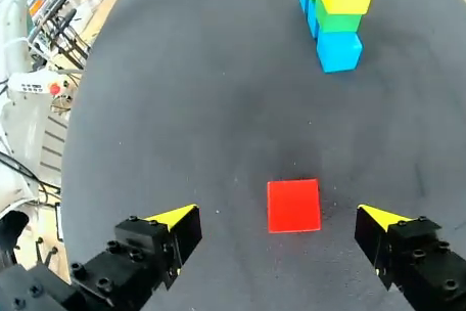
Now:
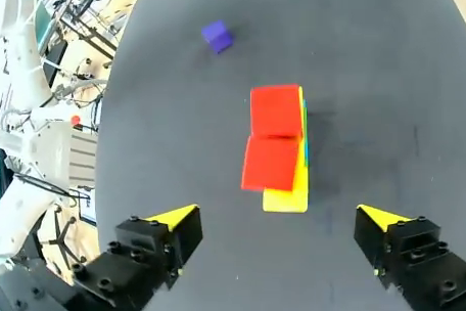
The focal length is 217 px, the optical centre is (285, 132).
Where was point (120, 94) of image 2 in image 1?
[115, 30]
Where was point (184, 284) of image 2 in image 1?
hidden
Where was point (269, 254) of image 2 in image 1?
[323, 134]
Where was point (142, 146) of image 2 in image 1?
[138, 58]
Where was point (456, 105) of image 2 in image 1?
[448, 8]
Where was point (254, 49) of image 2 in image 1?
out of view
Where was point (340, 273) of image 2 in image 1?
[421, 148]
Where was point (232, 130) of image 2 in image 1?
[253, 16]
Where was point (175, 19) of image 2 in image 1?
out of view
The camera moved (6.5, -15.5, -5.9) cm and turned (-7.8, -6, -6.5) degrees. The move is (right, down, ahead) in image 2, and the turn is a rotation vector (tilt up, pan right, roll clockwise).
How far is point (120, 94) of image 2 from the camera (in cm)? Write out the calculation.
In image 1: (115, 30)
Lens distortion: too large to triangulate
Depth ≈ 29.0 cm
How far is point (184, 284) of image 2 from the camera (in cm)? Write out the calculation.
In image 1: hidden, so can't triangulate
Depth ≈ 21.5 cm
